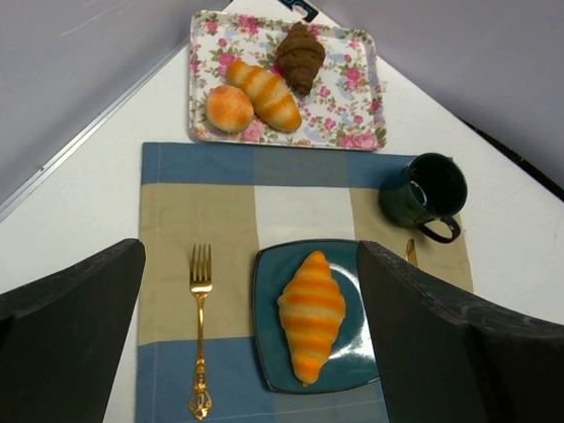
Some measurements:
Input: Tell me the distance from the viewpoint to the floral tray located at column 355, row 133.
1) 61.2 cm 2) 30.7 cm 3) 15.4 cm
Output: 1) 61.2 cm
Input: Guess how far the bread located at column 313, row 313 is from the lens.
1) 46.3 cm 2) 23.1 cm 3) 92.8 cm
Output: 1) 46.3 cm
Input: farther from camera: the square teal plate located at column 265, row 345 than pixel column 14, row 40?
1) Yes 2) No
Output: 1) Yes
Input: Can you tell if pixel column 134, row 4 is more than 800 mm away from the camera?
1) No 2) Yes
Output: 1) No
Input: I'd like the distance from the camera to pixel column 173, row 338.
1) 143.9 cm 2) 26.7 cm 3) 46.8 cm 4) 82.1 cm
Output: 3) 46.8 cm
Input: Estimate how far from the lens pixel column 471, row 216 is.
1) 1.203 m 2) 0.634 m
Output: 2) 0.634 m
